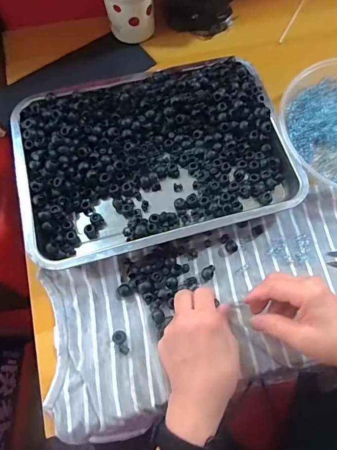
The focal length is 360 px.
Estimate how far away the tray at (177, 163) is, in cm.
48.4
